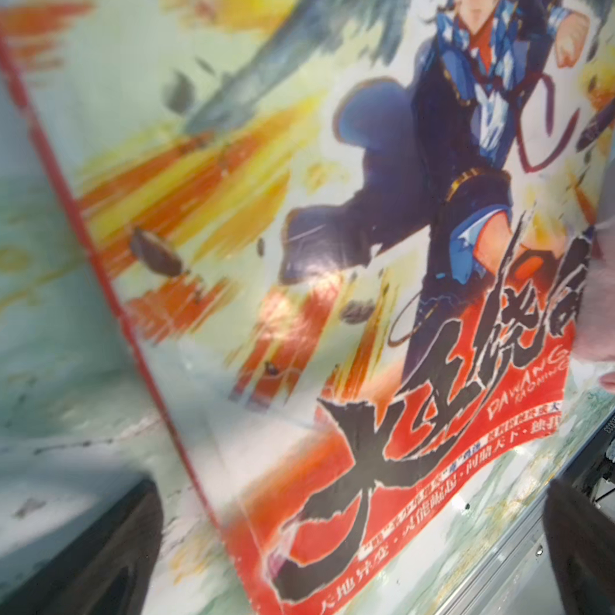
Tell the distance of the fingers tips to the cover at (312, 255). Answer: About 5.7 centimeters
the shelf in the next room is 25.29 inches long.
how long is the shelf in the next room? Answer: 25.29 inches
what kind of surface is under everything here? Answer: it's a pale, shiny surface with a greenish marbled or painted-looking pattern.
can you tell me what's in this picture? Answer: a glossy comic-style print with a character in dark blue clothes, orange and yellow streaks and big black chinese lettering, with dark gripper tips at the bottom corners.
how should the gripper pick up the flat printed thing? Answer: slide under or pinch it gently at an edge so it doesn't crease or tear.
